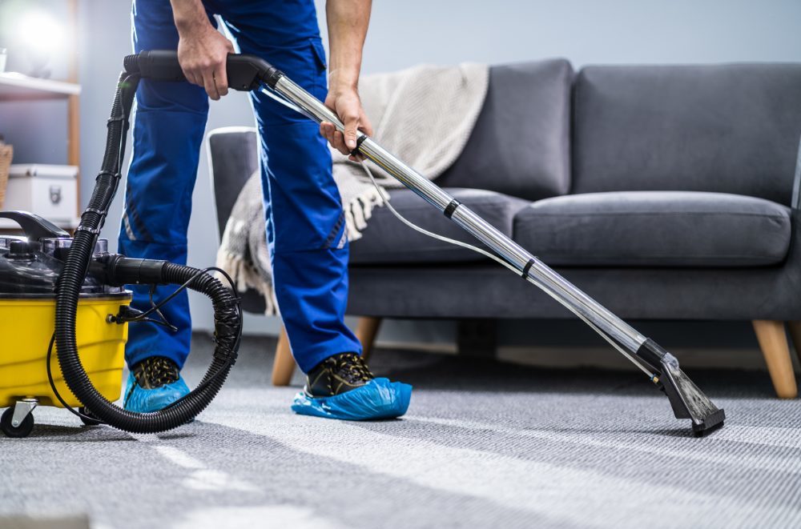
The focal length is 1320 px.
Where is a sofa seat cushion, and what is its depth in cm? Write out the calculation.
Location: (656, 230)
Edge pixels: (514, 227), (788, 232)
Size in pixels = sqrt((788 - 514)^2 + (232 - 227)^2) = 274 px
True size ≈ 75.0 cm
Distance = focal length * true size / size in pixels = 1320 * 75.0 / 274 = 361.3 cm
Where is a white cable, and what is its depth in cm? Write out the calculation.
Location: (513, 270)
Edge pixels: (361, 164), (654, 375)
Size in pixels = sqrt((654 - 361)^2 + (375 - 164)^2) = 361 px
True size ≈ 79.7 cm
Distance = focal length * true size / size in pixels = 1320 * 79.7 / 361 = 291.4 cm
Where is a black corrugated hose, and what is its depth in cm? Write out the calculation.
Location: (167, 276)
Edge pixels: (126, 58), (161, 430)
Size in pixels = sqrt((161 - 126)^2 + (430 - 58)^2) = 374 px
True size ≈ 80.6 cm
Distance = focal length * true size / size in pixels = 1320 * 80.6 / 374 = 284.5 cm
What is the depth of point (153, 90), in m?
3.109
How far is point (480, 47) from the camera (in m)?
5.065
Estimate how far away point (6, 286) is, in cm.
274.4
